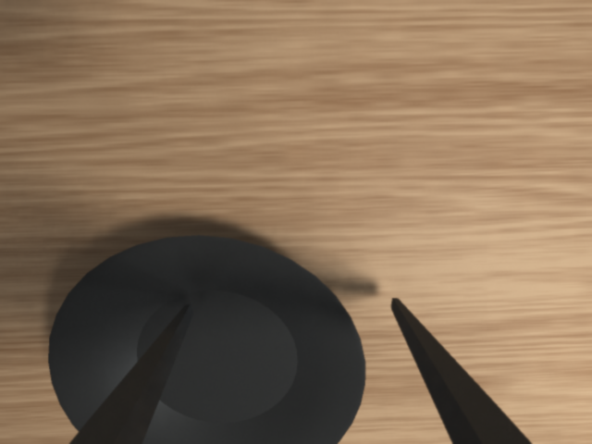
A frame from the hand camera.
(1) How far does the camera sit from the plate at (234, 350), in centimeters? Format: JSON
Solution: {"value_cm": 14.9}
(2) Tell me the distance from the viewpoint to point (536, 101). (in centimeters) Format: JSON
Solution: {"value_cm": 12.2}
(3) Quick check: how far is point (209, 87) from the plate at (234, 350), in centimeters? Format: JSON
Solution: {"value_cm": 13.4}
(4) Is point (132, 357) at less than 7.6 centimetres from the camera? Format: JSON
Solution: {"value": false}
(5) how far away is point (383, 61) from the camera in this shot
(in centimeters) Format: JSON
Solution: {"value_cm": 11.6}
